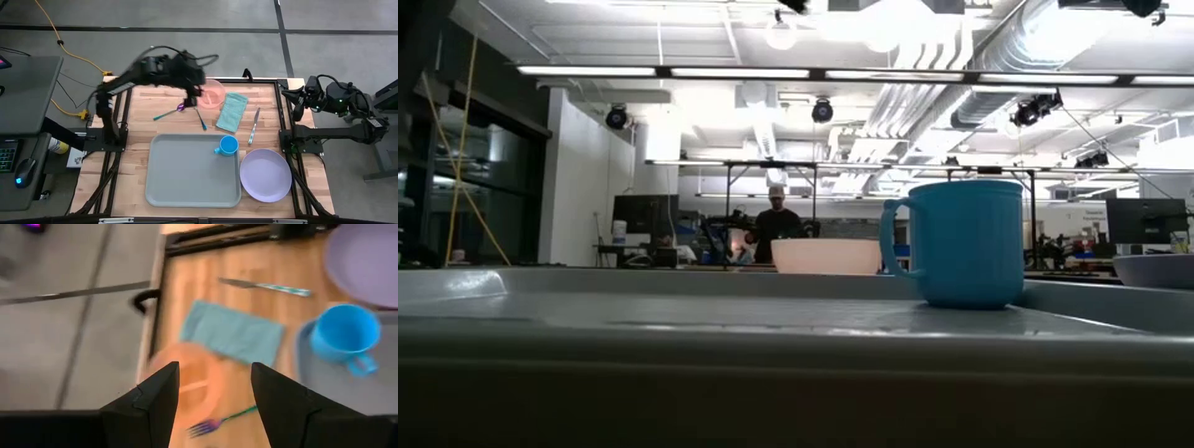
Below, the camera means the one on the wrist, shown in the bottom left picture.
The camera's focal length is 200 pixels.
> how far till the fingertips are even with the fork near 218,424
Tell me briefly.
I'd say 23.9 centimetres.
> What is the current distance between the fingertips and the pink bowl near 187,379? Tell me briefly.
38.1 centimetres away.
